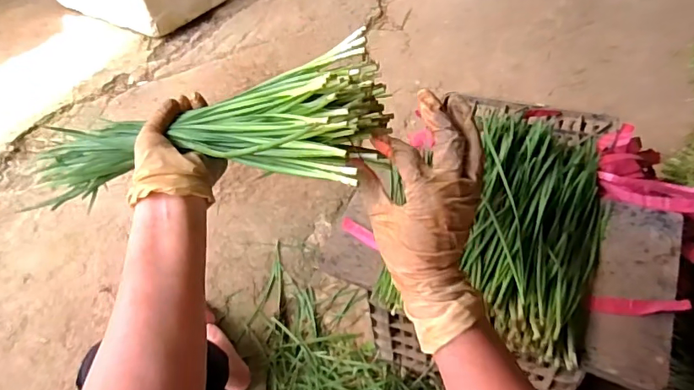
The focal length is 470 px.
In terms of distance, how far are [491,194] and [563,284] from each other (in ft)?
0.466

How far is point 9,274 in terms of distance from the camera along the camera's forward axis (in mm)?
999

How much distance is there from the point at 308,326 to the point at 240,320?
5.29 inches

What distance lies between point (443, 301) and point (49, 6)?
6.841 feet

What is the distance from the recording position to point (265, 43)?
4.956 ft

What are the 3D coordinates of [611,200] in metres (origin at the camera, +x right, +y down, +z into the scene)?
(0.387, 0.008, 0.693)

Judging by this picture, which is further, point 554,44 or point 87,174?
point 554,44

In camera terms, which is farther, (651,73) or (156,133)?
(651,73)

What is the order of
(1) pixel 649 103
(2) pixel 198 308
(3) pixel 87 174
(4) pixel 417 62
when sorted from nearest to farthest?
(2) pixel 198 308 < (3) pixel 87 174 < (1) pixel 649 103 < (4) pixel 417 62

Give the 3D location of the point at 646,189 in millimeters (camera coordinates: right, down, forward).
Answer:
(439, -8, 697)

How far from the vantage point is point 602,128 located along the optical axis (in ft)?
2.759

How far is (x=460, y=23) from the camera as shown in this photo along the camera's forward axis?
153.4 cm

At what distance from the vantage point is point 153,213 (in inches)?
14.40

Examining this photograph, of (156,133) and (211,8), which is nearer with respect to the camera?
(156,133)

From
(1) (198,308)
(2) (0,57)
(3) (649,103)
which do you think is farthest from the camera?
(2) (0,57)

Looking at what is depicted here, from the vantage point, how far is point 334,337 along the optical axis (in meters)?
0.923

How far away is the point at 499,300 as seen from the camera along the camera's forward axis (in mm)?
535

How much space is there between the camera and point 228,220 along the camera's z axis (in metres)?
1.048

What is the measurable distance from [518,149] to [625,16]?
107.9cm

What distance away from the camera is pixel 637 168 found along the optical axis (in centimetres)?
73.5

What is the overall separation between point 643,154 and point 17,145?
144.1 cm

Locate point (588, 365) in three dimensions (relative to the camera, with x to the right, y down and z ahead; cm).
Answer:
(28.8, 20.4, 56.6)

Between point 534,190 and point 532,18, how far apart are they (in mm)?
1101
